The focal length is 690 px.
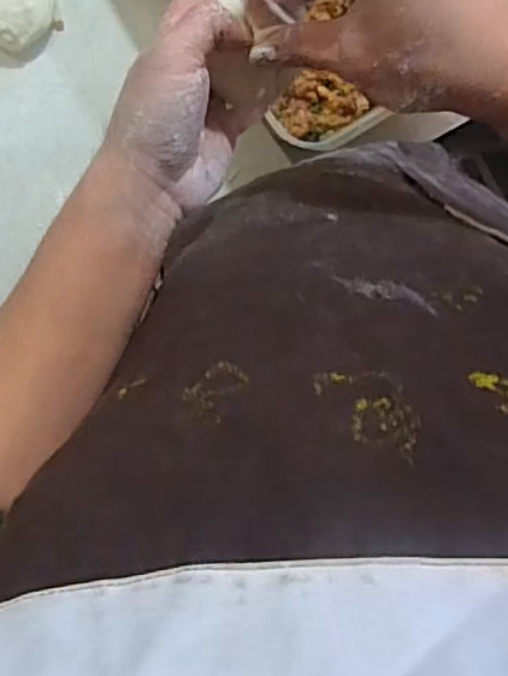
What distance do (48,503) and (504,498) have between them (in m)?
0.13

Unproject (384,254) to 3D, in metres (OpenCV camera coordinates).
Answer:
(0.059, -0.040, 0.326)

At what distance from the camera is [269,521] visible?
0.643 ft

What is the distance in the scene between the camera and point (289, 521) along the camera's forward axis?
0.643ft

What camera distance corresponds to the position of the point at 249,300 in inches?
11.69

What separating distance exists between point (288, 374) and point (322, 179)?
0.704ft

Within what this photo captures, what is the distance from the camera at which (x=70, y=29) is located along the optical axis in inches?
23.40

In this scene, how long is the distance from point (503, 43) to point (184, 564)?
245 millimetres

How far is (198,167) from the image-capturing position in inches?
14.65

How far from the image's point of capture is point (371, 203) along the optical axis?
38.3 centimetres

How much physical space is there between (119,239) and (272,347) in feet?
0.44

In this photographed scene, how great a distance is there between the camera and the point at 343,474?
211mm

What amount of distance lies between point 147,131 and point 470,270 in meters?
0.16

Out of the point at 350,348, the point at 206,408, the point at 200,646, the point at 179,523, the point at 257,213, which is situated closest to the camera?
the point at 200,646

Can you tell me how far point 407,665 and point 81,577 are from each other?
0.08 m

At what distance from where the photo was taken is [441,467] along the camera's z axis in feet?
0.70

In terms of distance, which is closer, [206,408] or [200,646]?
[200,646]

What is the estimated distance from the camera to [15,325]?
35.5cm

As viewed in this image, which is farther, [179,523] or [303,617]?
[179,523]

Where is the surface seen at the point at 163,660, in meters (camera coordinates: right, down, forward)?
(-0.021, 0.071, 0.167)

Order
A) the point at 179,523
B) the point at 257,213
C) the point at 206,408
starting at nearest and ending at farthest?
the point at 179,523 → the point at 206,408 → the point at 257,213

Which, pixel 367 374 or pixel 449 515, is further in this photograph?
pixel 367 374

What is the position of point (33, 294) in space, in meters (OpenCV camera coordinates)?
(-0.117, -0.023, 0.355)
